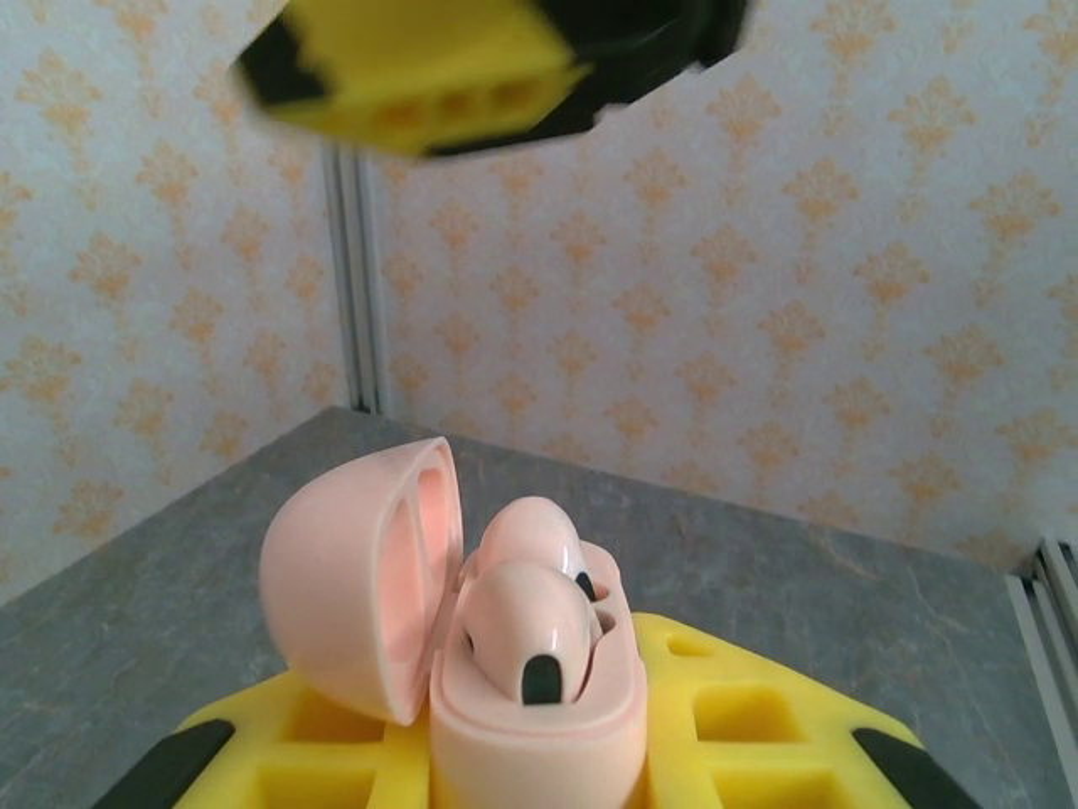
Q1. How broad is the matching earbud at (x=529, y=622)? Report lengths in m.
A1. Approximately 0.013 m

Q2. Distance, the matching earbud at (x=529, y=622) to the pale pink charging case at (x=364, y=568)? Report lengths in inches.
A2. Approximately 0.6 in

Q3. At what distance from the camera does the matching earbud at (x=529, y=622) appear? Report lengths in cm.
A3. Approximately 5.7 cm

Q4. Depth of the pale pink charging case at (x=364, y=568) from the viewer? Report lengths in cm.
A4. Approximately 5.8 cm

